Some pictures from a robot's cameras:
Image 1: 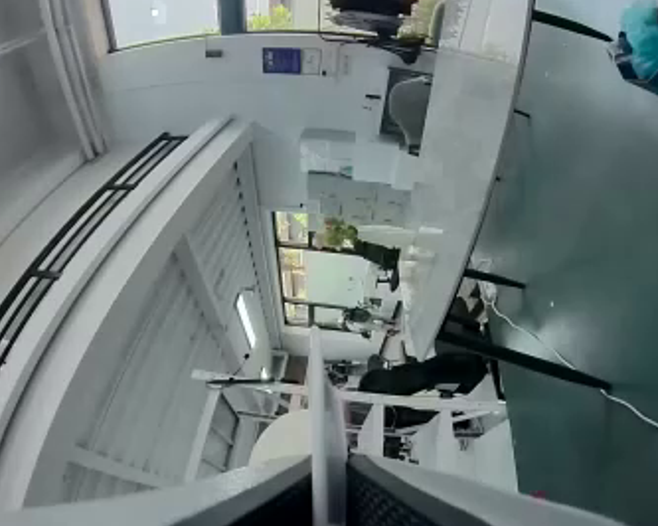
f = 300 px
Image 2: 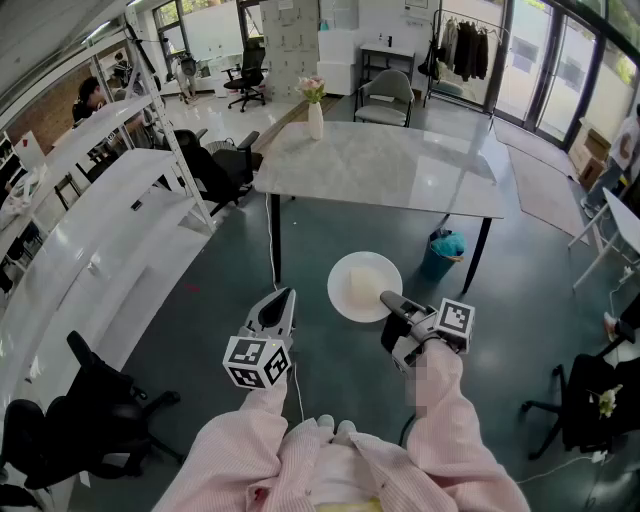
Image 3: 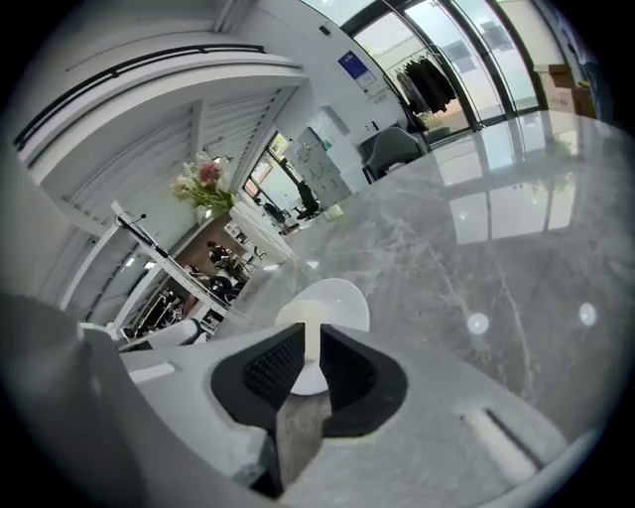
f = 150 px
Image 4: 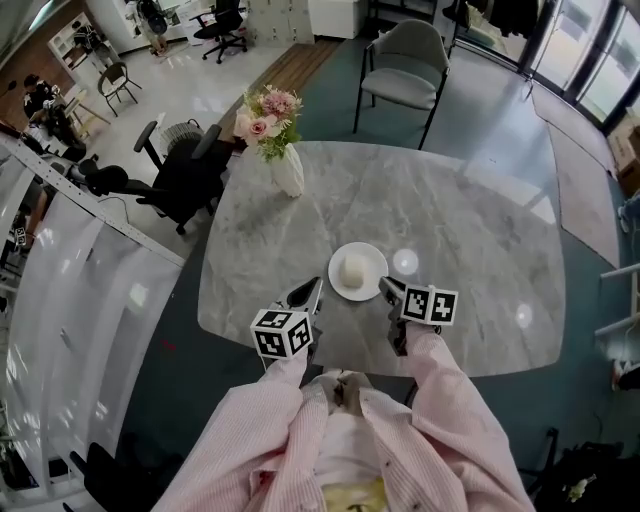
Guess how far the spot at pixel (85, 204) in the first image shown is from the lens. 2.74 m
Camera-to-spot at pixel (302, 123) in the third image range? 2.64 m
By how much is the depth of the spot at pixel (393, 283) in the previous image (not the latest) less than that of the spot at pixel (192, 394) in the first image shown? 3.14 m
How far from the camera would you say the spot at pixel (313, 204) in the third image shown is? 3.84 m
